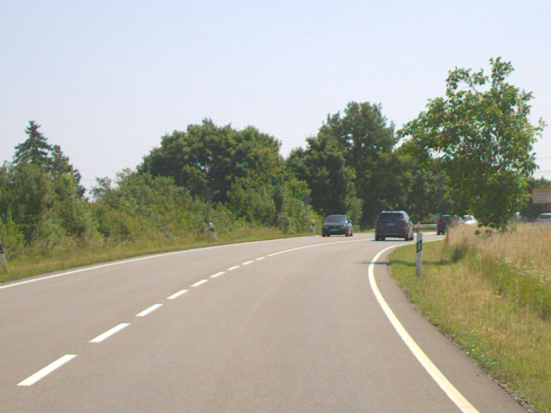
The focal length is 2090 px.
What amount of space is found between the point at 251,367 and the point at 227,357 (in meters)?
1.44

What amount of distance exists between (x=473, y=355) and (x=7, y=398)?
6.62 m

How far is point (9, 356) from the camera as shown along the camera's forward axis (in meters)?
20.7

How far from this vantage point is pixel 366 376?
18931 mm

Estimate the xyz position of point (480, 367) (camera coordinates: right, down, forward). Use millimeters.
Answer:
(1962, 1537, 19956)

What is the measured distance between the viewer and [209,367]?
19.5 metres

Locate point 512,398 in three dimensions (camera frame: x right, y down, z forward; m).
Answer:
(1.92, 1.54, 16.89)

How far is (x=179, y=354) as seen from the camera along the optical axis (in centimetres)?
2121

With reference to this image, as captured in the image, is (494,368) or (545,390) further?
(494,368)

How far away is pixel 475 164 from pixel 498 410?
45463 mm

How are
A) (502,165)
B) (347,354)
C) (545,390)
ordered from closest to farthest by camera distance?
1. (545,390)
2. (347,354)
3. (502,165)

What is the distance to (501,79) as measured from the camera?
63219mm

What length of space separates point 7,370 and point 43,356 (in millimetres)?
1667

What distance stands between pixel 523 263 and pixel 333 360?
64.7ft

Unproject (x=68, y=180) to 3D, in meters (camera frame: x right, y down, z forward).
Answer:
(-6.39, -0.79, 64.43)

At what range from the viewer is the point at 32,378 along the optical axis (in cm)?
1833

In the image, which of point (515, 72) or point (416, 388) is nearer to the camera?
point (416, 388)

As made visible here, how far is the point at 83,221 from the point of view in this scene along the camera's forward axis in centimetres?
7890

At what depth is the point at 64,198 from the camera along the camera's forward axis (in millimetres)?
64502

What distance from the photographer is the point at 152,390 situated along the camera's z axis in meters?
17.2

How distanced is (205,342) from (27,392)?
6.61 meters

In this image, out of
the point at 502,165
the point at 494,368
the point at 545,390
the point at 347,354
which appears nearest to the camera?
the point at 545,390
